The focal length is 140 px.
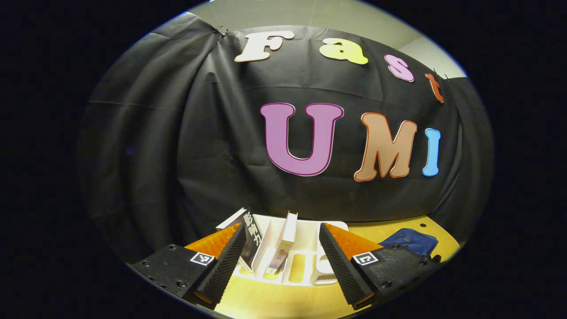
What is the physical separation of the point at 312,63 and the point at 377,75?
0.978 ft

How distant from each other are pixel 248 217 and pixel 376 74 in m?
0.82

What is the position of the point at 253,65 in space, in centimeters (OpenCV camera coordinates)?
(-13.7, -49.7, 49.2)

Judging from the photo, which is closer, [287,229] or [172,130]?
[287,229]

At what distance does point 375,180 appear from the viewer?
0.53 meters

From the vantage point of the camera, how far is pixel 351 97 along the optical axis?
1.497 ft

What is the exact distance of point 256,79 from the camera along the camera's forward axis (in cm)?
50.5

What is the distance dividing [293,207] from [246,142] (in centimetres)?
40.5

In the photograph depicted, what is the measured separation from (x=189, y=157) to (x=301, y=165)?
46.1 cm

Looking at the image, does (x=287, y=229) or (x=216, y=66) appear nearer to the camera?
(x=287, y=229)

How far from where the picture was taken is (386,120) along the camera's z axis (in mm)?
446

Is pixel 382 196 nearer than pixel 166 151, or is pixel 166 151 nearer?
pixel 166 151

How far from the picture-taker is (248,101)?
1.748 ft

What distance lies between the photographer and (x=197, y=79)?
41.8cm

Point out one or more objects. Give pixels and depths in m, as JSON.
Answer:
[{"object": "dark book", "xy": [250, 239], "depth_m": 0.368}, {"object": "white book", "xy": [284, 248], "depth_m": 0.284}]

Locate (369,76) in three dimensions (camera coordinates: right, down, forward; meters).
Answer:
(0.368, -0.419, 0.416)

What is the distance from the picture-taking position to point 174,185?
450mm

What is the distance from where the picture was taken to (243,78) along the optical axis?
1.679ft
